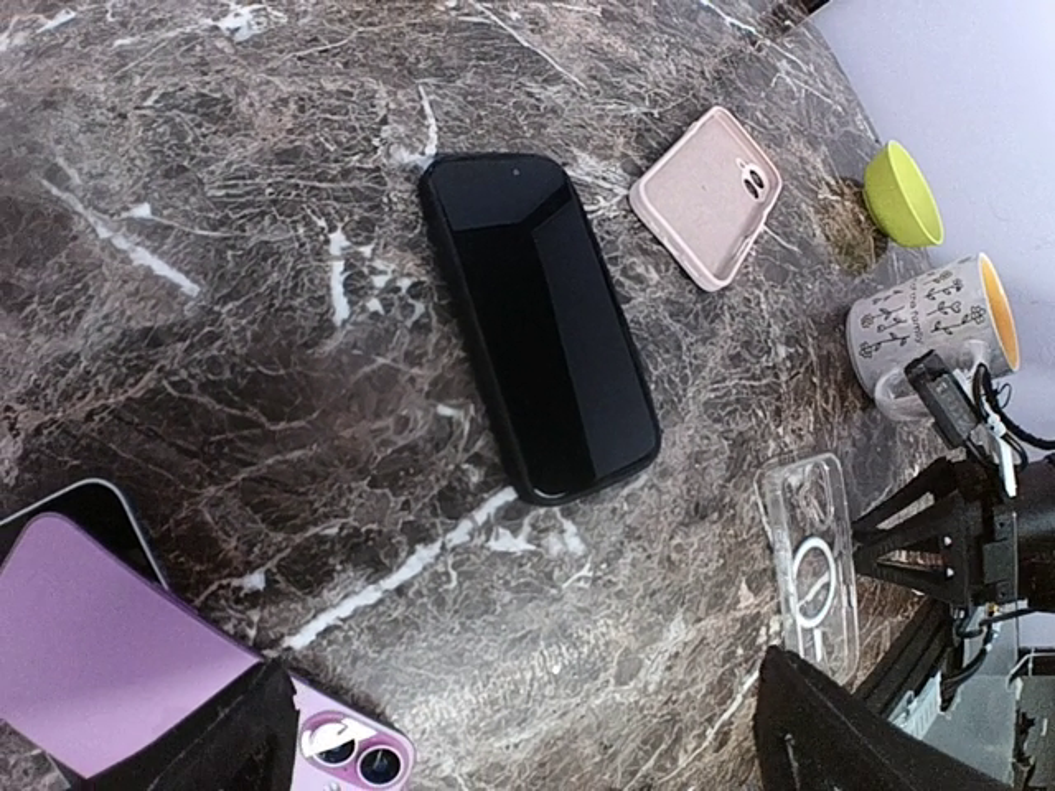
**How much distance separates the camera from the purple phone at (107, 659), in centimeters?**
Its depth is about 12.4 centimeters.

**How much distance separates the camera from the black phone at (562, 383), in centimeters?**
Its depth is about 22.7 centimeters.

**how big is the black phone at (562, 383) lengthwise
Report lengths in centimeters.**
Around 14.9 centimeters, longest side.

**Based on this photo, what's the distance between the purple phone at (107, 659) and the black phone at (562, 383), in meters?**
Roughly 0.191 meters in a straight line.

